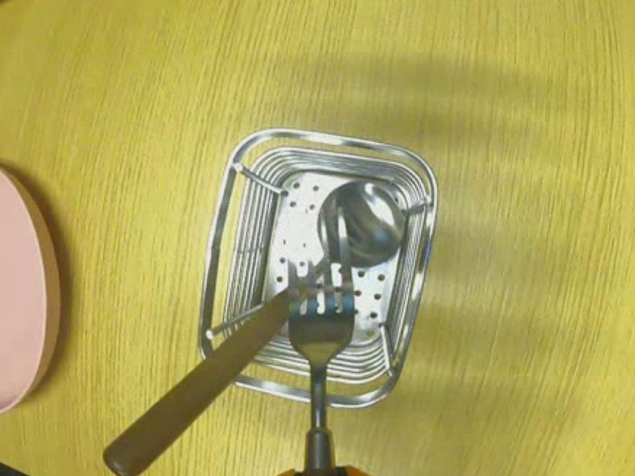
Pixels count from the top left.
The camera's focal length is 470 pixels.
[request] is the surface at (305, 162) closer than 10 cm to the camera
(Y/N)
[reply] N
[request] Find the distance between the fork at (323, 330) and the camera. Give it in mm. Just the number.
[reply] 154
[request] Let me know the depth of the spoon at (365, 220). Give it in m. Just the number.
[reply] 0.239
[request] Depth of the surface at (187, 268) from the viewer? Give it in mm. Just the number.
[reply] 267
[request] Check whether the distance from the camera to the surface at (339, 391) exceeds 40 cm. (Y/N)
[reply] N
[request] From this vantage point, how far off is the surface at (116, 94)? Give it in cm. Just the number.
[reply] 28.4
